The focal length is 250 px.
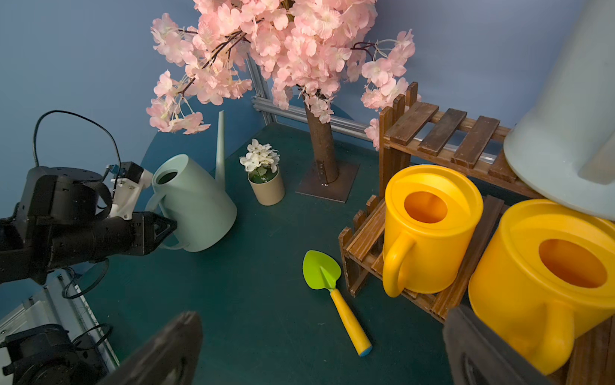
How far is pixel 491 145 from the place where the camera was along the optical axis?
32.9 cm

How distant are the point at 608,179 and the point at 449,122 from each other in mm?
180

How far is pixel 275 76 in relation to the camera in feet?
1.66

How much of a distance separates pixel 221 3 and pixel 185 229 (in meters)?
0.40

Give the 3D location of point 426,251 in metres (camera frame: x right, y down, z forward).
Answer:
(0.121, 0.055, 0.255)

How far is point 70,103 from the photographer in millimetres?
555

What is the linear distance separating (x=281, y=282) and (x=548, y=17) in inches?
24.87

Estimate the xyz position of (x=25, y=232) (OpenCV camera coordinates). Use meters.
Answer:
(-0.339, 0.045, 0.308)

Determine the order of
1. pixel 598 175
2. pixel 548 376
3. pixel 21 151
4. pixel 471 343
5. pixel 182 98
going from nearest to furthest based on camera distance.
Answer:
pixel 471 343
pixel 598 175
pixel 548 376
pixel 182 98
pixel 21 151

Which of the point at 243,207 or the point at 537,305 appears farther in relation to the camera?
the point at 243,207

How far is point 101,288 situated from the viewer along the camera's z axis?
1.992ft

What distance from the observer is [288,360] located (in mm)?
433

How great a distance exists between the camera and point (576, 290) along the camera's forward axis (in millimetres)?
185

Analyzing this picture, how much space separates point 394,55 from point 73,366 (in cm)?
67.2

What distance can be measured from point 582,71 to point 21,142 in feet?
2.83

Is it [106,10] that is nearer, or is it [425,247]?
[425,247]

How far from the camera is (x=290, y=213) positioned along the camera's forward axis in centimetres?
65.6

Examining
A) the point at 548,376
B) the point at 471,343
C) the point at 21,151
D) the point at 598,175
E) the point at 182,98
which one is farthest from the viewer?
the point at 21,151

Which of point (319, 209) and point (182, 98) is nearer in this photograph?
point (182, 98)

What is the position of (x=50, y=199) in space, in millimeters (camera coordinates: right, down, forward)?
(-328, 8, 325)

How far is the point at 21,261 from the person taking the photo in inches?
12.22

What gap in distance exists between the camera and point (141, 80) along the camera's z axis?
2.108 ft

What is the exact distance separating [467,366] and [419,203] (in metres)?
0.21
